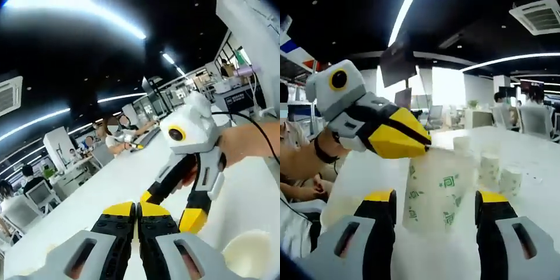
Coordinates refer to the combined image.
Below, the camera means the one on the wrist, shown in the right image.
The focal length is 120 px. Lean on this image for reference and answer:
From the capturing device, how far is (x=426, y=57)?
4.174 metres

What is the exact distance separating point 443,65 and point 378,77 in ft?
9.372

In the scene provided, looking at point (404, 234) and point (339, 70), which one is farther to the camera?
point (404, 234)

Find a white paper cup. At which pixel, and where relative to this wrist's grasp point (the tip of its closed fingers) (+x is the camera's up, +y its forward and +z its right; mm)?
(436, 189), offset (5, -19, -11)

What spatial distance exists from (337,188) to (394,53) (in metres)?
0.993

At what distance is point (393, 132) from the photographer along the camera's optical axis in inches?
4.61

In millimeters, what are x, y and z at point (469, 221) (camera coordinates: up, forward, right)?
(-167, 196, 94)

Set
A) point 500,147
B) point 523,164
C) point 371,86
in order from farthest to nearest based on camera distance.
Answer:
point 371,86 > point 500,147 > point 523,164

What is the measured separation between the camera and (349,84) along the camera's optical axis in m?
0.135

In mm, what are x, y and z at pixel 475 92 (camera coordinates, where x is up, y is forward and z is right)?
(2339, 5208, 2651)

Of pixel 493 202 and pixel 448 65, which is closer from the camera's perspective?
pixel 493 202

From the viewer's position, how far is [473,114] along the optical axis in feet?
12.297

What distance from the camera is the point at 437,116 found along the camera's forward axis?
10.346 ft

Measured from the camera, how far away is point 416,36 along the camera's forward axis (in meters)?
2.651

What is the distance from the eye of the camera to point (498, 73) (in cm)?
455.4

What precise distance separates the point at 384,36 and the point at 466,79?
4187 millimetres

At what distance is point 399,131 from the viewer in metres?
0.117

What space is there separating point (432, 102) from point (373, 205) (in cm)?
528.0
